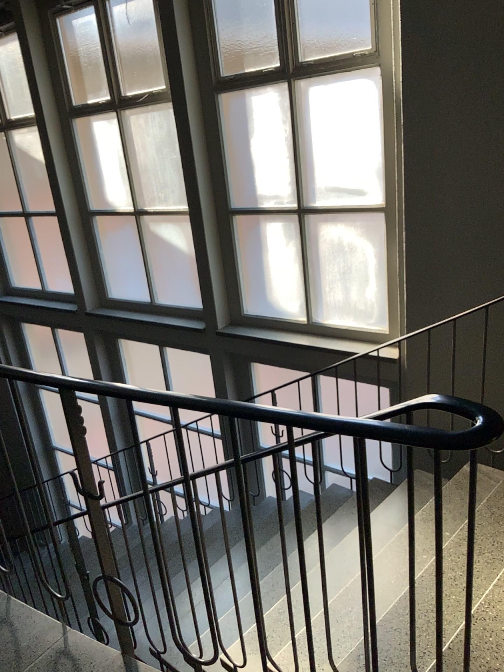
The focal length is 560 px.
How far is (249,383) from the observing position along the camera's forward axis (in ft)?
15.2

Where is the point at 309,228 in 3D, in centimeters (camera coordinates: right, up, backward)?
(39, 73, -390)

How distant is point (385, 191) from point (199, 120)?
1.48 metres

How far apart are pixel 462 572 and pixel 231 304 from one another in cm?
275

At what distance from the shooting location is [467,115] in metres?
2.83

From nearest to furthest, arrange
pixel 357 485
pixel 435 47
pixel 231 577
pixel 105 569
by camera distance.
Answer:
1. pixel 357 485
2. pixel 105 569
3. pixel 231 577
4. pixel 435 47

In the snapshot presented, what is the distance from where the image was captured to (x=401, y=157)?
315 centimetres

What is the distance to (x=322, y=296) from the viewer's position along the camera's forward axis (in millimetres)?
3990

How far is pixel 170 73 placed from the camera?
4.00 metres

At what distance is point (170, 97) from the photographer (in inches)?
161

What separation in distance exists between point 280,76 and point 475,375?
86.8 inches

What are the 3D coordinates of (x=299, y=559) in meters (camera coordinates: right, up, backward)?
(0.15, -0.74, -1.85)

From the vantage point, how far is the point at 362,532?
1134 millimetres

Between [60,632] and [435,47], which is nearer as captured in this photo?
[60,632]

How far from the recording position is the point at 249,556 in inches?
55.2

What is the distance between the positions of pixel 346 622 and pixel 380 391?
1974 mm

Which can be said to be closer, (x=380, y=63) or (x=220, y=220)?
(x=380, y=63)

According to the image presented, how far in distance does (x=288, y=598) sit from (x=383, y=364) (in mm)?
2336

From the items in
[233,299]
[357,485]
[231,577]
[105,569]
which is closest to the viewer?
[357,485]

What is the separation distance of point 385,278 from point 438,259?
52cm

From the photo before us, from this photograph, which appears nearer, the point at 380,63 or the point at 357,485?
the point at 357,485

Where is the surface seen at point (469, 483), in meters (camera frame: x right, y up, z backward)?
(0.51, -0.35, -1.33)

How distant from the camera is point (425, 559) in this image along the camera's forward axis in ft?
7.64
